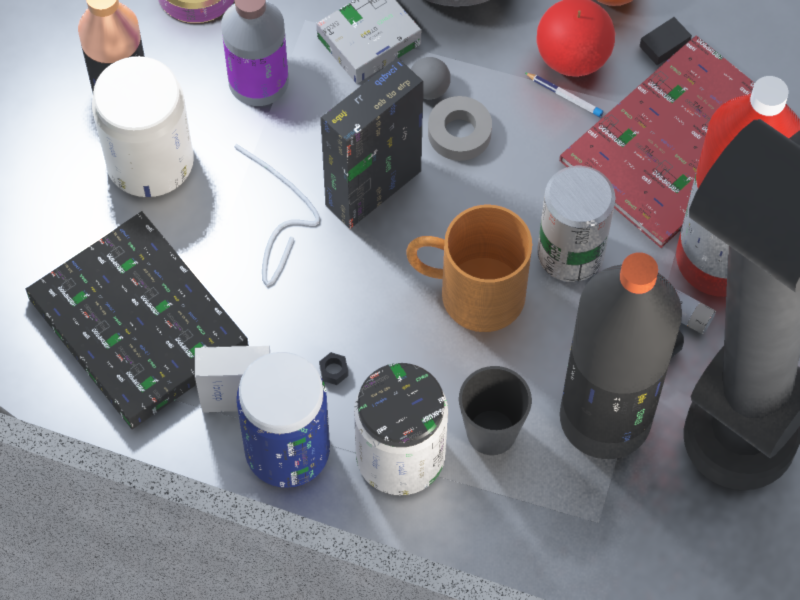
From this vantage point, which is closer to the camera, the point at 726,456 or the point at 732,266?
the point at 732,266

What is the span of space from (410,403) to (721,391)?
276 mm

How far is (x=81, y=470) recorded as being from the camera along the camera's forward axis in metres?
1.510

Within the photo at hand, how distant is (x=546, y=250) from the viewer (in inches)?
81.81

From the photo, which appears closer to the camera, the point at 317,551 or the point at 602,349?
the point at 317,551

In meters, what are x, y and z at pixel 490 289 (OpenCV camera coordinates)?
(0.084, -0.010, 2.005)

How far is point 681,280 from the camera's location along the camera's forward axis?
2.114 m

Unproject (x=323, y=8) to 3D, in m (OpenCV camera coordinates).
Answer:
(-0.080, -0.304, 2.251)

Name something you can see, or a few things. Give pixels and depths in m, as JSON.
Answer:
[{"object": "nut", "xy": [333, 360], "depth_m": 2.067}, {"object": "box", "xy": [223, 374], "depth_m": 1.976}]

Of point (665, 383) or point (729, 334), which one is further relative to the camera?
point (665, 383)

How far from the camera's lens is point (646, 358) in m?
1.829

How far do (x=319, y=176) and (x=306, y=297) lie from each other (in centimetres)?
13.5

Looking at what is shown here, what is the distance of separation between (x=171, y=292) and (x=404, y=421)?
11.94 inches

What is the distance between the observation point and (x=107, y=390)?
2.033 meters

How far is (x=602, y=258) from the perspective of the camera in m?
2.099

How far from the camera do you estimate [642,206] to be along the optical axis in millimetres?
2135

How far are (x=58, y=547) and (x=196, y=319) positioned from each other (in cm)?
40.9

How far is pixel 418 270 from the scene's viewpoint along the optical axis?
81.88 inches
